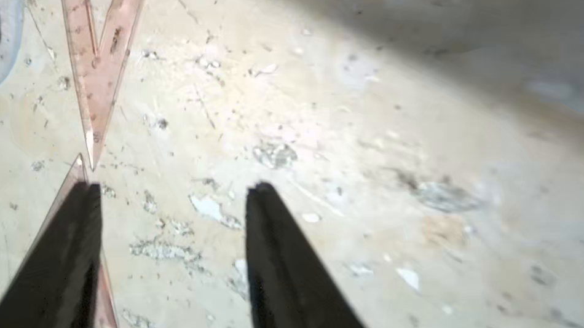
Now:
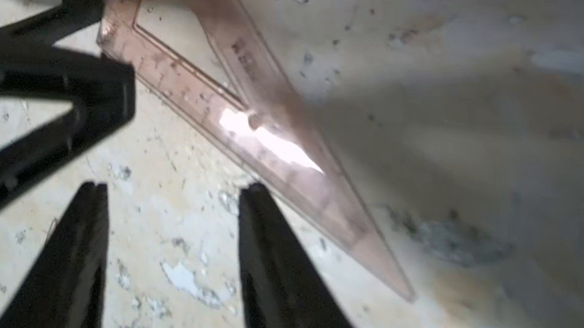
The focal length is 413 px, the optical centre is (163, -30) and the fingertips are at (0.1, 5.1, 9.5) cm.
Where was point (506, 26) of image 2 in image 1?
[515, 59]
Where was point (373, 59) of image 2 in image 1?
[408, 66]
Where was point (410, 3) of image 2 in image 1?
[447, 30]
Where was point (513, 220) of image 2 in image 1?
[488, 185]
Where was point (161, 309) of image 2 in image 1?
[185, 229]
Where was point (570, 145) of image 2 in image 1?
[538, 142]
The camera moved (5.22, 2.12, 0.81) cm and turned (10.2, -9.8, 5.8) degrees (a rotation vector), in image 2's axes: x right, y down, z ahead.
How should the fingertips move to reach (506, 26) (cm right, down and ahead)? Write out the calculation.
Same point in image 1: (515, 59)
Lens distortion: small
Without the rotation = (515, 59) rotated by (-10.2, 9.8, -5.8) degrees = (700, 116)
Disparity in x = 700 − 506 = 194 px
Pixels from centre = 700 − 163 = 537 px
Depth = (focal length × move right − pixels from centre × move ahead) ÷ disparity = (413 × 5.22 − 537 × 0.81) ÷ 194 = (2155.86 − 434.97) ÷ 194 = 1720.89 ÷ 194 = 8.9 cm
Right of the camera = (x − centre x) × depth ÷ focal length = (506 − 163) × 8.9 ÷ 413 = 7.4 cm
Down from the camera = (y − centre y) × depth ÷ focal length = (26 − (-30)) × 8.9 ÷ 413 = 1.2 cm
From the fingertips = (right, down, depth) − fingertips = (7.4, 1.2, 8.9) − (0.1, 5.1, 9.5) = (7.3, -3.9, -0.6) cm
Is that point where the fingertips would close? no
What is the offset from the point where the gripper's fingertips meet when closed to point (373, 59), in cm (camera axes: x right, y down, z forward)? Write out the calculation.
Same point in image 1: (408, 66)
Lens distortion: small
Without the rotation = (408, 66) rotated by (-10.2, 9.8, -5.8) degrees = (550, 132)
Disparity in x = 550 − 373 = 177 px
Pixels from centre = 550 − 163 = 387 px
Depth = (focal length × move right − pixels from centre × move ahead) ÷ disparity = (413 × 5.22 − 387 × 0.81) ÷ 177 = (2155.86 − 313.47) ÷ 177 = 1842.39 ÷ 177 = 10.4 cm
Right of the camera ≈ 5.2 cm
Down from the camera ≈ 2.1 cm
From the fingertips = (right, down, depth) − fingertips = (5.2, 2.1, 10.4) − (0.1, 5.1, 9.5) = (5.1, -3.0, 0.9) cm
Is that point where the fingertips would close? no
